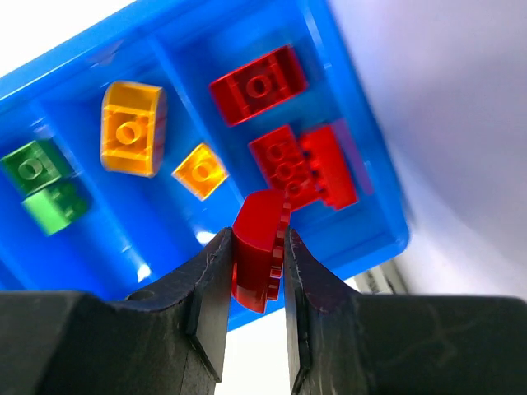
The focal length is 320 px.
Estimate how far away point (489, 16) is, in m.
0.084
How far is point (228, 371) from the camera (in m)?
0.337
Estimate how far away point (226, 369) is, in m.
0.336
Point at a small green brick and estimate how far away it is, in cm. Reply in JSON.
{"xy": [37, 164], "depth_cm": 23.9}
